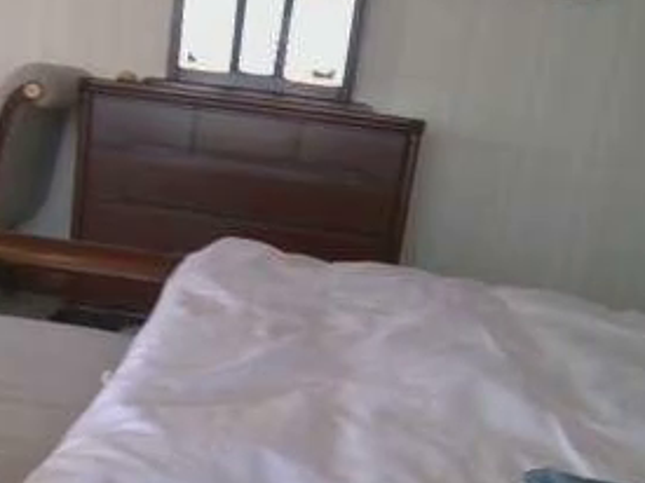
The distance from the camera to point (5, 52) is 3.56 metres.
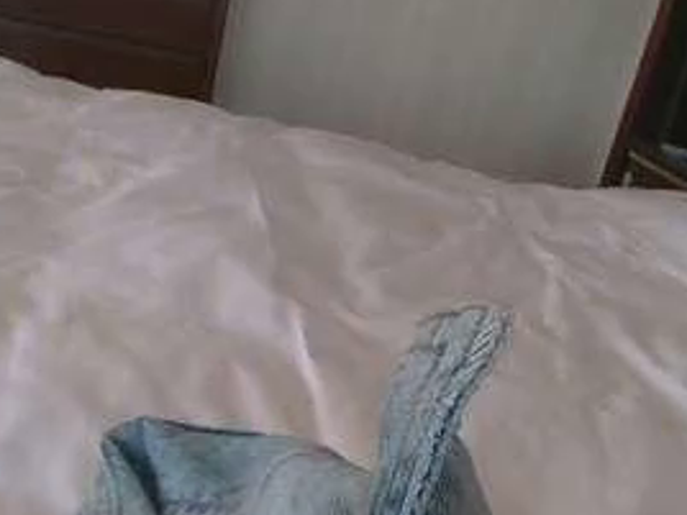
The distance from the camera to point (526, 172) is 3.88 metres.
